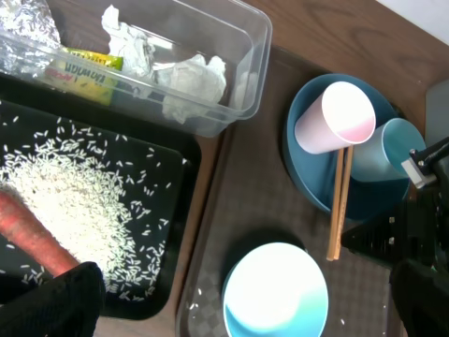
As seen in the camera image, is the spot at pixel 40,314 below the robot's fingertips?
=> yes
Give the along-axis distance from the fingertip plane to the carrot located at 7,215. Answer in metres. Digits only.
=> 0.146
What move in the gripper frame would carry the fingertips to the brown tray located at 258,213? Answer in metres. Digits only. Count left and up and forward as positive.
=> -0.017, -0.143, 0.243
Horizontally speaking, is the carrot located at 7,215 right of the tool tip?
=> no
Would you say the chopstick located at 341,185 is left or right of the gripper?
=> right
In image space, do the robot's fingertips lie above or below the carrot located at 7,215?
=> below
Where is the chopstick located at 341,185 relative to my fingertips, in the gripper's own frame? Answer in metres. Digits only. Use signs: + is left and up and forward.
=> -0.120, -0.112, 0.258
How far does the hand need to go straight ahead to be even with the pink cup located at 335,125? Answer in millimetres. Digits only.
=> 270
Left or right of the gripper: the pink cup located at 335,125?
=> right
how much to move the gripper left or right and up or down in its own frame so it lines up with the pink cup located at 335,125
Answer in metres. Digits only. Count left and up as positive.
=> -0.105, -0.039
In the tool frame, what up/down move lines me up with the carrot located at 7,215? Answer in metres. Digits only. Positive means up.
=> -0.079
